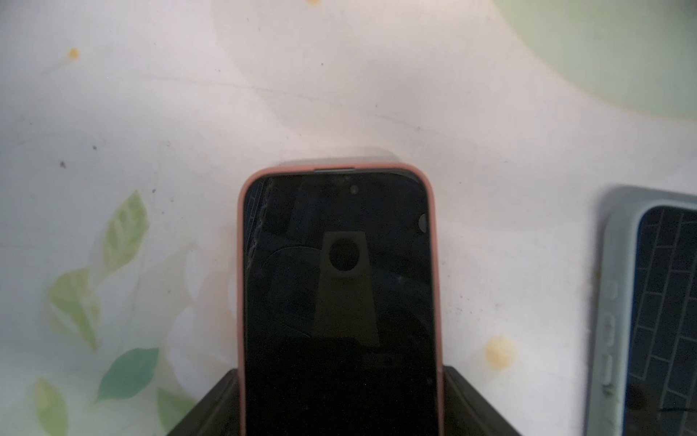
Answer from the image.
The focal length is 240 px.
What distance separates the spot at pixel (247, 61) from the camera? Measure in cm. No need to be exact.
Approx. 10 centimetres
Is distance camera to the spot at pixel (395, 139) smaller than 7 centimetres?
No
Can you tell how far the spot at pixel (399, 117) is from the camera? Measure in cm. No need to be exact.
Approx. 10 centimetres
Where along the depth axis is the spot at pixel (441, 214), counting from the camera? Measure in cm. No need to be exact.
Approx. 10 centimetres
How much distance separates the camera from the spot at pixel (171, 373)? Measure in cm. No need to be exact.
Approx. 10 centimetres
